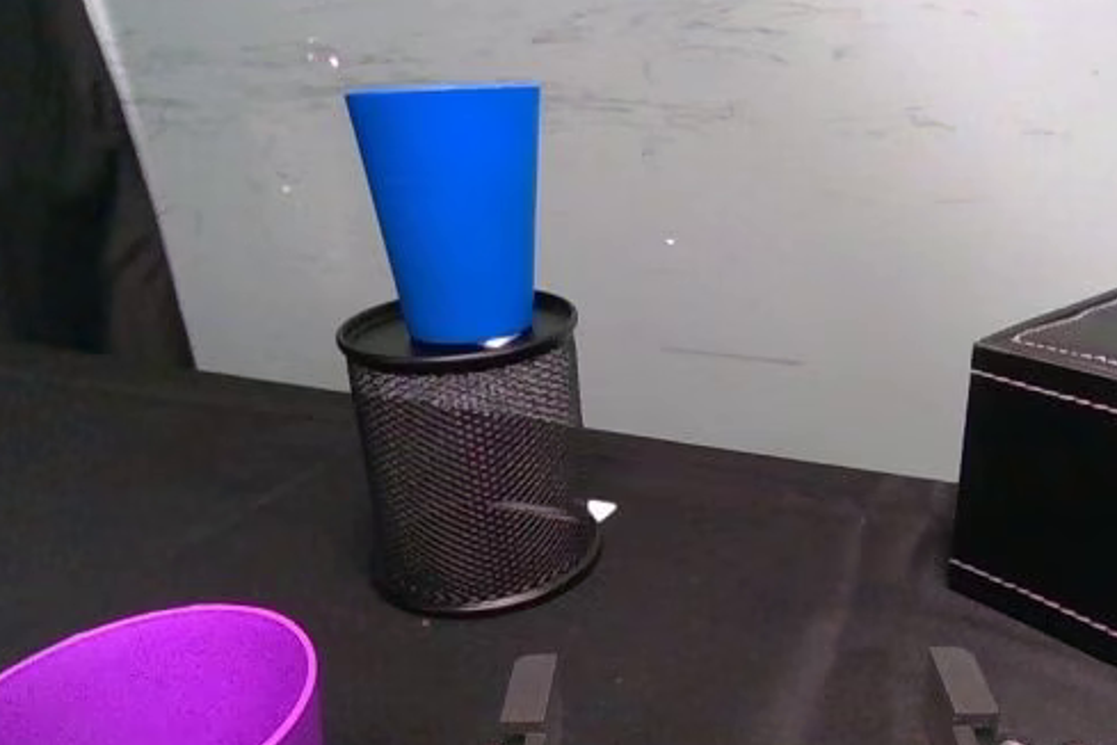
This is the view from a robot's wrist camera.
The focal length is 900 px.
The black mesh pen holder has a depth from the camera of three hundred one millimetres.
